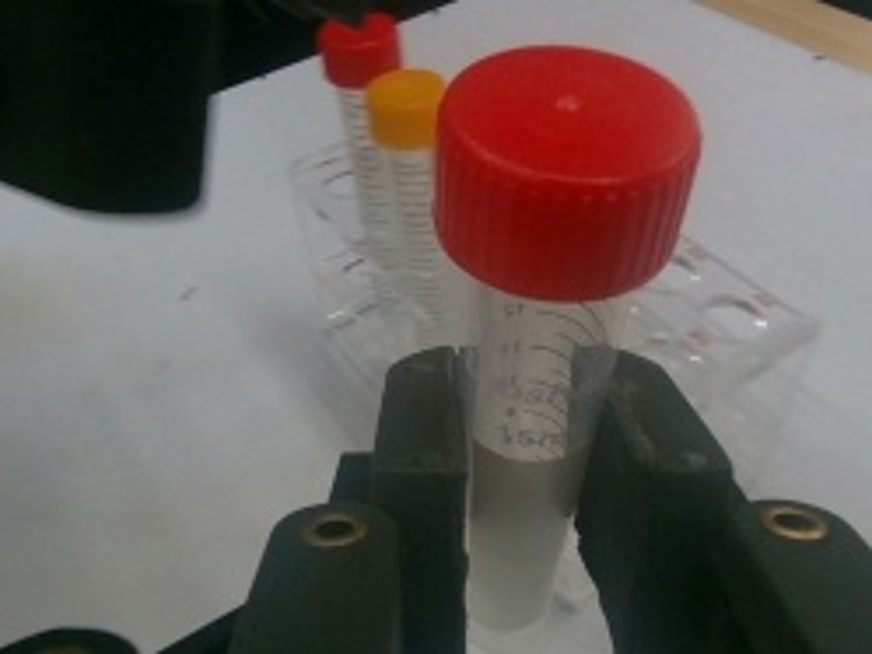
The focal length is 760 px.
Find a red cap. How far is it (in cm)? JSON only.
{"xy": [572, 138], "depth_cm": 5.0}
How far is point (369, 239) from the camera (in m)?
0.23
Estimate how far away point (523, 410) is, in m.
0.07
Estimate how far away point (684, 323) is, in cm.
20.1
